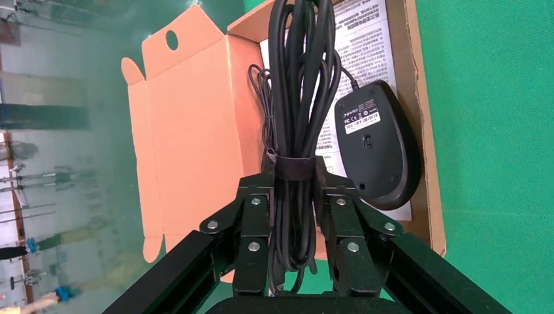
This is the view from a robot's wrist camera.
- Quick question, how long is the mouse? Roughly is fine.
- 4 inches
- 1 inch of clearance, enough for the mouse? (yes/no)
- no
